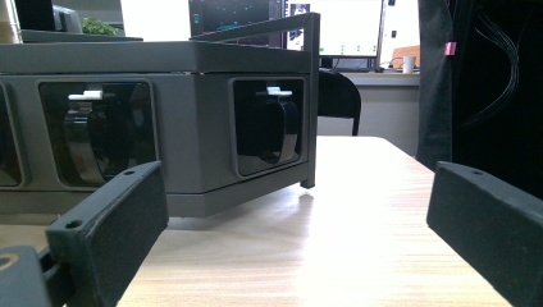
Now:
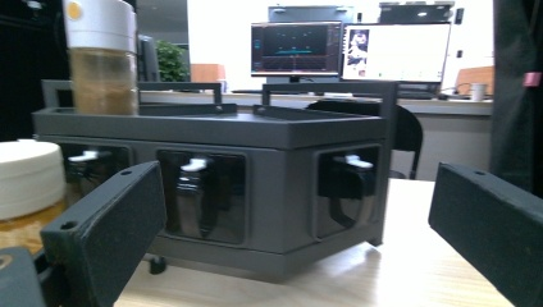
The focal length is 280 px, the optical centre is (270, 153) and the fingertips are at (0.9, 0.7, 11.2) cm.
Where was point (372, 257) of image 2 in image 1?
[304, 199]
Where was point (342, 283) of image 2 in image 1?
[273, 223]
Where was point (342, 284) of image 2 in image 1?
[273, 224]
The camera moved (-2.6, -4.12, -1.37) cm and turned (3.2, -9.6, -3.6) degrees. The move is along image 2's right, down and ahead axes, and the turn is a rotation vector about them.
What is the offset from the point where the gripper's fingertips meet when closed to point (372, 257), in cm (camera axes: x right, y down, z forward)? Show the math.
In image 1: (304, 199)
Lens distortion: small
Without the rotation = (304, 199) rotated by (-3.2, 9.6, 3.6) degrees = (350, 221)
Shift in y = 221 − 257 = -36 px
Pixels from centre = 221 − 153 = 68 px
Depth = (focal length × move down − pixels from centre × move ahead) ÷ shift = (280 × (-4.12) − 68 × (-1.37)) ÷ (-36) = (-1153.6 − (-93.16)) ÷ (-36) = -1060.44 ÷ (-36) = 29.5 cm
Right of the camera = (x − centre x) × depth ÷ focal length = (372 − 270) × 29.5 ÷ 280 = 10.7 cm
Down from the camera = (y − centre y) × depth ÷ focal length = (257 − 153) × 29.5 ÷ 280 = 11.0 cm
From the fingertips = (right, down, depth) − fingertips = (10.7, 11.0, 29.5) − (0.9, 0.7, 11.2) = (9.8, 10.3, 18.3) cm
Would the fingertips close on that exact spot? no
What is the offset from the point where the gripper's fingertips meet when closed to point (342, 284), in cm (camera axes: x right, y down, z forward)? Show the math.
In image 1: (273, 224)
Lens distortion: small
Without the rotation = (273, 224) rotated by (-3.2, 9.6, 3.6) degrees = (316, 244)
Shift in y = 244 − 284 = -40 px
Pixels from centre = 244 − 153 = 91 px
Depth = (focal length × move down − pixels from centre × move ahead) ÷ shift = (280 × (-4.12) − 91 × (-1.37)) ÷ (-40) = (-1153.6 − (-124.67)) ÷ (-40) = -1028.93 ÷ (-40) = 25.7 cm
Right of the camera = (x − centre x) × depth ÷ focal length = (342 − 270) × 25.7 ÷ 280 = 6.6 cm
Down from the camera = (y − centre y) × depth ÷ focal length = (284 − 153) × 25.7 ÷ 280 = 12.0 cm
From the fingertips = (right, down, depth) − fingertips = (6.6, 12.0, 25.7) − (0.9, 0.7, 11.2) = (5.7, 11.3, 14.5) cm
Would the fingertips close on that exact spot? no
